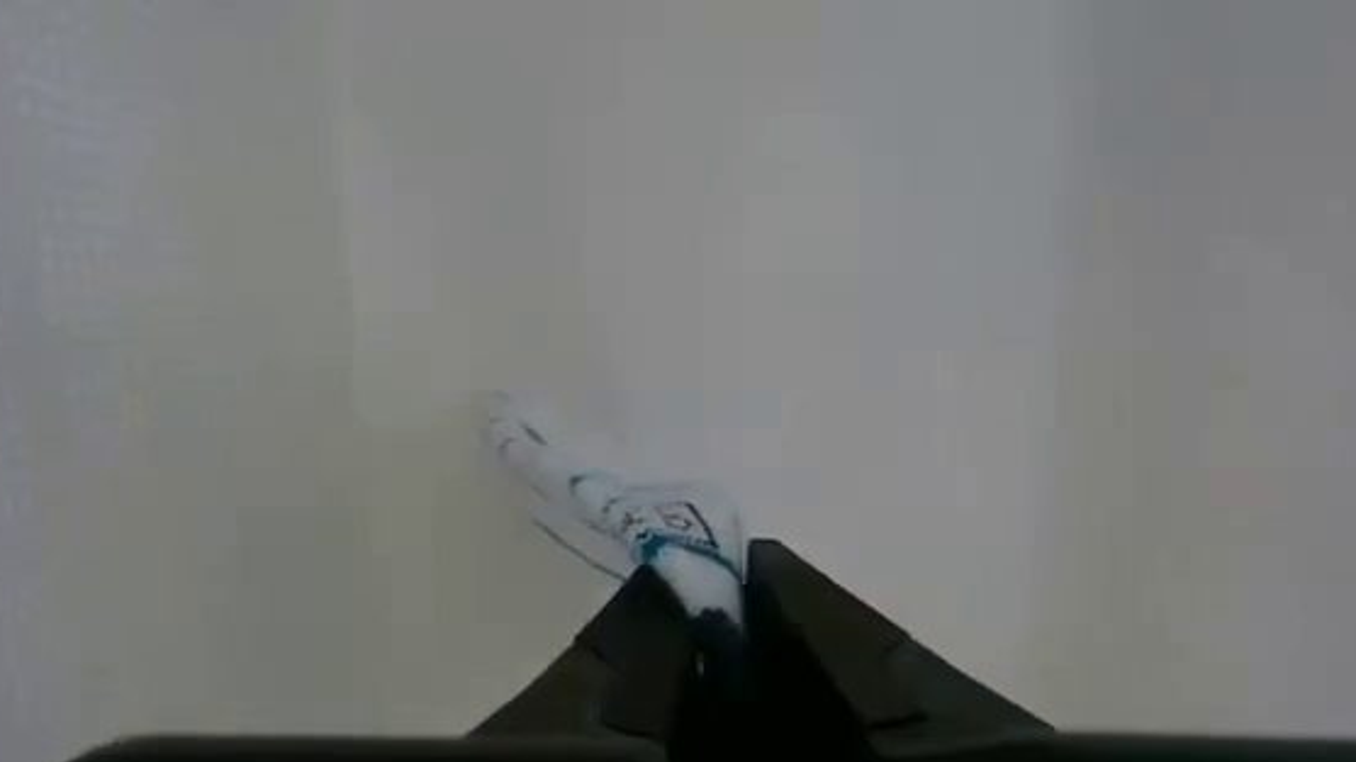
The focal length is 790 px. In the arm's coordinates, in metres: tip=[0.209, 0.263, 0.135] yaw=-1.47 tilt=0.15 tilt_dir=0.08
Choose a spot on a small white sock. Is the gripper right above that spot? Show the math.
Small white sock: pixel (695, 580)
Where the gripper would land: (667, 411)
Gap right in the image ≈ -0.003 m
Gap up in the image ≈ 0.007 m (measured in the arm's xy plane; from this camera angle, the point appears below the landing spot)
Image right, in the arm's axes = (cos(yaw), sin(yaw)) = (cos(-1.47), sin(-1.47)) = (0.101, -0.995)
Image up, in the arm's axes = (-sin(yaw), cos(yaw)) = (0.995, 0.101)
Move = gap right * image right + gap up * image up = -0.003 * (0.101, -0.995) + 0.007 * (0.995, 0.101) = (0.007, 0.004) m
Goal = tip + move = (0.209, 0.263) + (0.007, 0.004) = (0.216, 0.267) m
Distance to move = sqrt(0.007^2 + 0.004^2) = 0.008 m
Lined up (within 0.02 m)? 0.008 < 0.02, so yes
